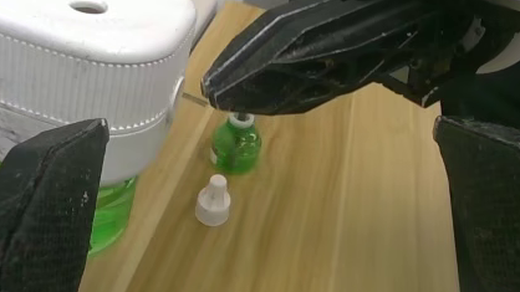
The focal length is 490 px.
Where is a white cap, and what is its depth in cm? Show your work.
Location: (214, 198)
Opposite edges: (210, 225), (218, 176)
Size in the image = √((218 - 210)² + (225 - 176)²) = 50 px
Real size ≈ 3.6 cm
Depth = focal length · real size / size in the image = 490 · 3.6 / 50 = 35.3 cm
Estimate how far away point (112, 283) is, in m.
0.306
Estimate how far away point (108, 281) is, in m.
0.307
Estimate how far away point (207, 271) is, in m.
0.323
